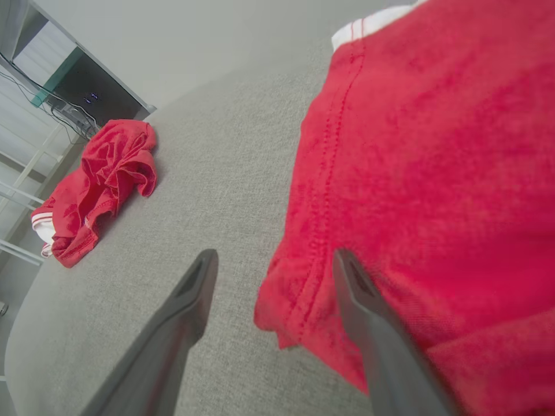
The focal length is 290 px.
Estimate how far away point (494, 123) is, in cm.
6.3
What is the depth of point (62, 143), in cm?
229.5
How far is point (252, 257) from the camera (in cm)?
15.3
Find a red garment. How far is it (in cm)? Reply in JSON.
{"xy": [91, 192], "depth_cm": 30.3}
